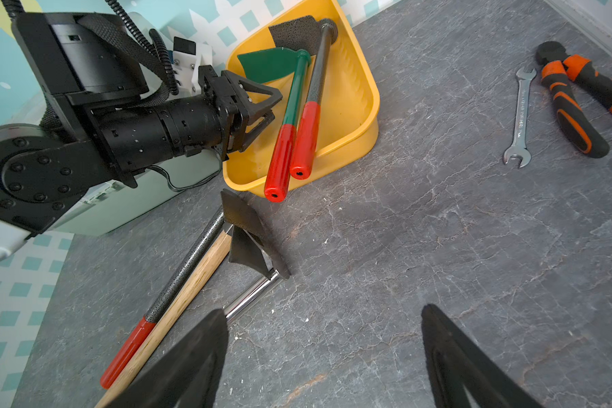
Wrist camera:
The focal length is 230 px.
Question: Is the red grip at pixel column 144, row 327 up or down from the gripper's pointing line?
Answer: down

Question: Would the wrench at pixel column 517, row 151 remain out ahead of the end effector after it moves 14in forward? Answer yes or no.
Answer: no

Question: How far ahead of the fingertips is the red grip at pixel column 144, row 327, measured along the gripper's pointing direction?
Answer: 6.9in

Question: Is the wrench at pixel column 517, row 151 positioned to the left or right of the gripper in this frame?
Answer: right

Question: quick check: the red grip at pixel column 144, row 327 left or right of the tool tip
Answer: left

